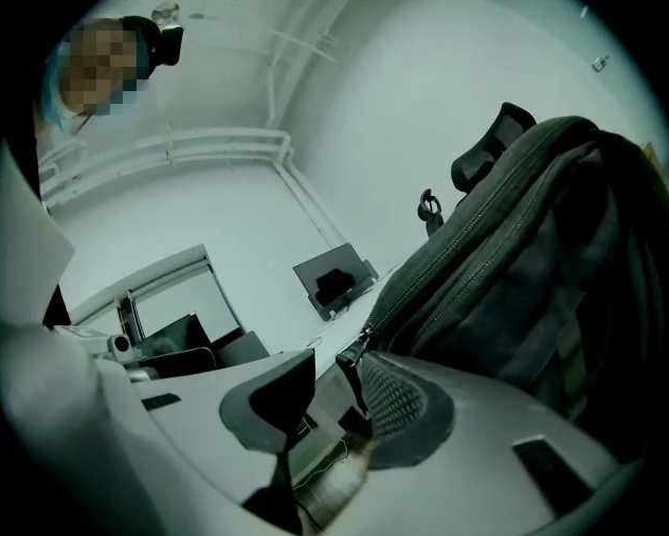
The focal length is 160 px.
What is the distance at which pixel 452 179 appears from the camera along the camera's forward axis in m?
0.487

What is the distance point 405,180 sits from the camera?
1377mm

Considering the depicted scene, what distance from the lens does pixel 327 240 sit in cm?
183.5

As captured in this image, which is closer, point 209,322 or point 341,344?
point 341,344

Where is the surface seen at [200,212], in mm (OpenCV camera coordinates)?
(-1255, -525, 1200)

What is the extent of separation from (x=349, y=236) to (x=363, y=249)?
0.779ft

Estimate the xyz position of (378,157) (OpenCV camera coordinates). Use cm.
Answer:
(45.7, -116.1, 145.1)

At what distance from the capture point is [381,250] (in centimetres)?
176.5

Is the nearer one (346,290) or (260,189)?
(346,290)

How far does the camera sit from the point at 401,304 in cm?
9.6

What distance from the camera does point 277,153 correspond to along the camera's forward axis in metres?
1.857

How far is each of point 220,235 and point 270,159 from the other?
56.20 inches

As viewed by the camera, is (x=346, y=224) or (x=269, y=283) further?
(x=346, y=224)

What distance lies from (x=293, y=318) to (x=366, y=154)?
5.910ft

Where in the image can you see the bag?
(525, 243)

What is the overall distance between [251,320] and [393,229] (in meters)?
1.569

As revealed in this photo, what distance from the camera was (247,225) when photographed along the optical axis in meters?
1.406

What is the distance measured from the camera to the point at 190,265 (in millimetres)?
1125
